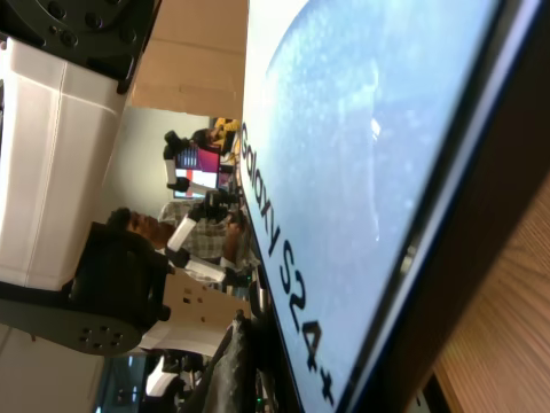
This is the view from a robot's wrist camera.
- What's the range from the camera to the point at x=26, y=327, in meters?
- 0.268 meters
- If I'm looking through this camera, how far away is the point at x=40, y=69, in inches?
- 6.8 inches
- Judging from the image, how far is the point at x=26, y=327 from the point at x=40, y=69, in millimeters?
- 193 millimeters
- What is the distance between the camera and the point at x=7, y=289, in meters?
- 0.251 meters
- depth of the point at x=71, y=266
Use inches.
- 10.2 inches
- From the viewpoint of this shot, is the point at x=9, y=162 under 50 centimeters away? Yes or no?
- yes
